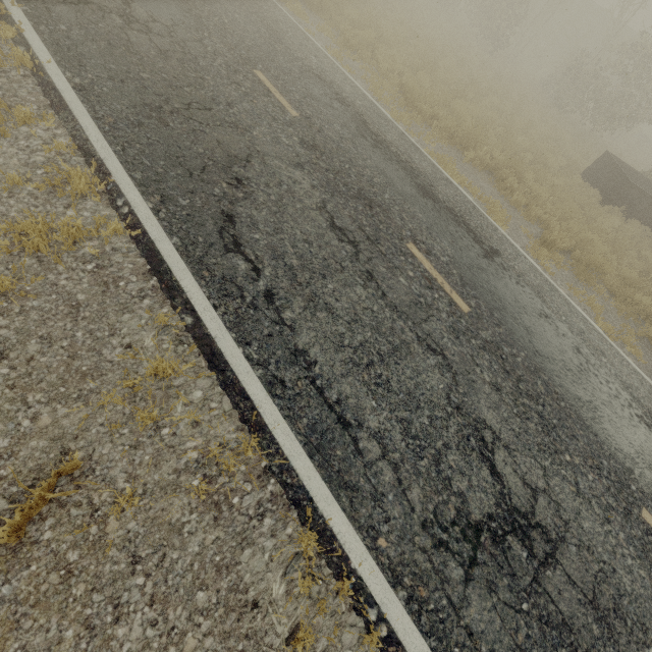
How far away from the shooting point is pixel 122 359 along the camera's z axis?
310 cm

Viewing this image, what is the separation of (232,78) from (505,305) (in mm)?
6629

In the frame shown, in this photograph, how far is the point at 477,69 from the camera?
55.2 feet

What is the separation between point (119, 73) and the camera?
5035 millimetres

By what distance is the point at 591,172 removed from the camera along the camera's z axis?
14.0 meters

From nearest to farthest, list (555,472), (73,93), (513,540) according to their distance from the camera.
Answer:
(513,540), (555,472), (73,93)

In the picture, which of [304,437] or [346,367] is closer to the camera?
[304,437]

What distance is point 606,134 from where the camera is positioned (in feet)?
77.9

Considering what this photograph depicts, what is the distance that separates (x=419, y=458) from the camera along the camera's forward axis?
11.6ft

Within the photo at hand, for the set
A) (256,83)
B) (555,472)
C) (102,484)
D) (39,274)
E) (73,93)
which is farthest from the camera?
(256,83)

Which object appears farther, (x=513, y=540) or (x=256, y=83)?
(x=256, y=83)

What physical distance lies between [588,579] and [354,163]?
695 cm

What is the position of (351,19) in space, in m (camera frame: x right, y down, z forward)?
(0.94, -11.11, 11.83)

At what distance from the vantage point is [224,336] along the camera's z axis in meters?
3.46

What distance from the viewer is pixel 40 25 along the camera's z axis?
4949 millimetres

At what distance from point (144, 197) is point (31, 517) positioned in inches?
134

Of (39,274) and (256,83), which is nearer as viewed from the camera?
(39,274)

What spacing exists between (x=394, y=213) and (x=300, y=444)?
178 inches

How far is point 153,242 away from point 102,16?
5.16 metres

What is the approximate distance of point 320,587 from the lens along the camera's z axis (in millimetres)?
2734

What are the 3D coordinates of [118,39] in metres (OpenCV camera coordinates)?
(-3.49, -4.83, 5.49)

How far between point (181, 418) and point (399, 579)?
2.42 meters

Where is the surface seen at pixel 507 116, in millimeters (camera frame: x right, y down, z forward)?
(8219, -9462, 14734)
